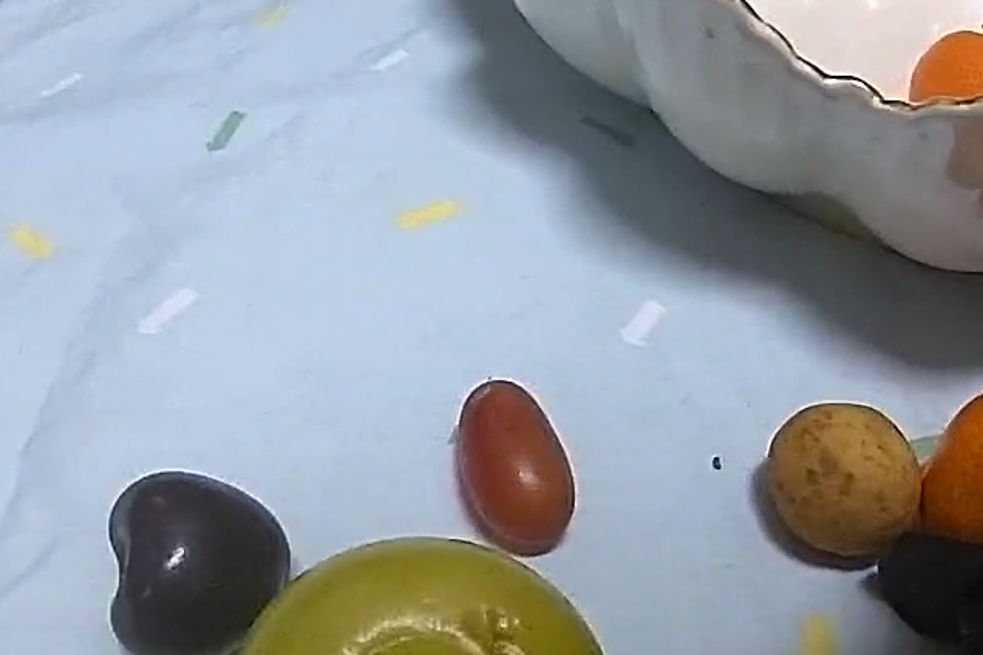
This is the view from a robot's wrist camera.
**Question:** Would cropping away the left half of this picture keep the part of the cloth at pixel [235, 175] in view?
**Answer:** no

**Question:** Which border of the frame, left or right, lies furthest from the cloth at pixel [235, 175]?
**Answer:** right

